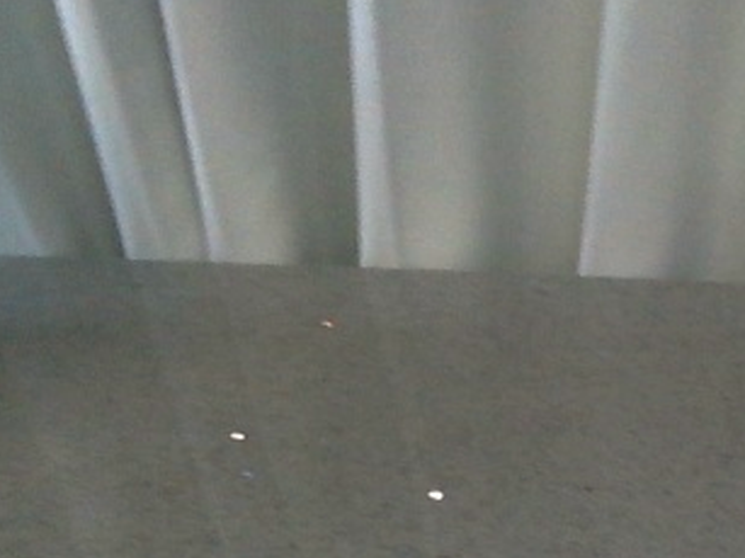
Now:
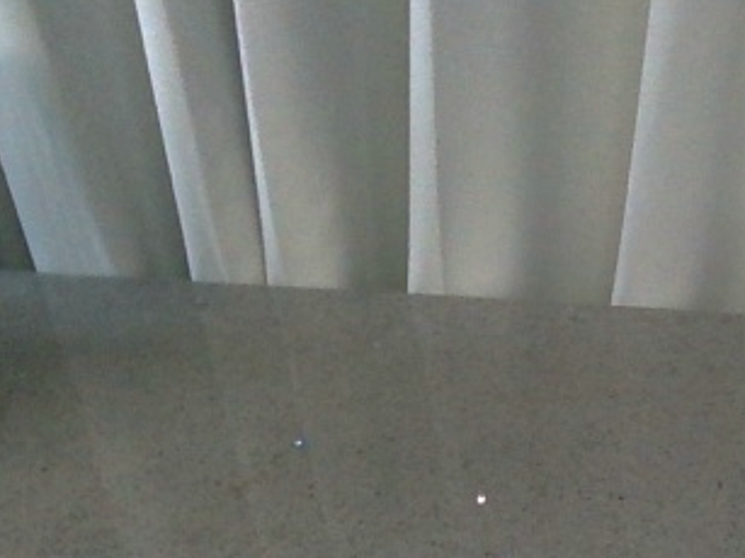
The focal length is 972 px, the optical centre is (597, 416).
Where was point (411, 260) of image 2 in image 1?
[362, 233]
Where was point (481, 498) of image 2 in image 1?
[437, 494]
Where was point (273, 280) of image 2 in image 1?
[214, 256]
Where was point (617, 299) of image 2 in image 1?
[584, 269]
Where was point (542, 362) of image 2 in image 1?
[504, 341]
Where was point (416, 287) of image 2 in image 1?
[368, 261]
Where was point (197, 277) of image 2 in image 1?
[133, 255]
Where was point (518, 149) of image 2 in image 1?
[471, 110]
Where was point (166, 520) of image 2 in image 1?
[90, 527]
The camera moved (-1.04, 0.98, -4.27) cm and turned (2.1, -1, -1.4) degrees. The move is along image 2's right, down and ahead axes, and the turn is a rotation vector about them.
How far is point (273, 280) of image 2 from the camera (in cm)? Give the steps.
Match in image 1: (214, 256)
Lens distortion: small
Without the rotation = (214, 256) rotated by (-2.1, 1, 1.4) degrees = (239, 284)
Disparity in x = 239 - 273 = -34 px
Pixels from centre = 239 - 597 = -358 px
Depth = (focal length * move right - pixels from centre * move ahead) / disparity = (972 * (-1.04) - (-358) * (-4.27)) / (-34) = (-1010.88 - 1528.66) / (-34) = -2539.54 / (-34) = 74.7 cm
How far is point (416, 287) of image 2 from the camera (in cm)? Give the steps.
Match in image 1: (368, 261)
Lens distortion: small
Without the rotation = (368, 261) rotated by (-2.1, 1, 1.4) degrees = (390, 293)
Disparity in x = 390 - 416 = -26 px
Pixels from centre = 390 - 597 = -207 px
Depth = (focal length * move right - pixels from centre * move ahead) / disparity = (972 * (-1.04) - (-207) * (-4.27)) / (-26) = (-1010.88 - 883.89) / (-26) = -1894.77 / (-26) = 72.9 cm
